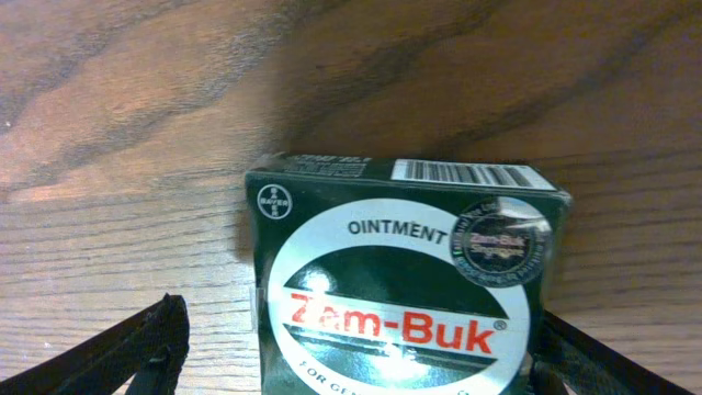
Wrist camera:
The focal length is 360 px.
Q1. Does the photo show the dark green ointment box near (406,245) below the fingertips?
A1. no

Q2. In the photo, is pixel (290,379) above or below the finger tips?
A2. below

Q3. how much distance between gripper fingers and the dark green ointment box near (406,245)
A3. 4 centimetres

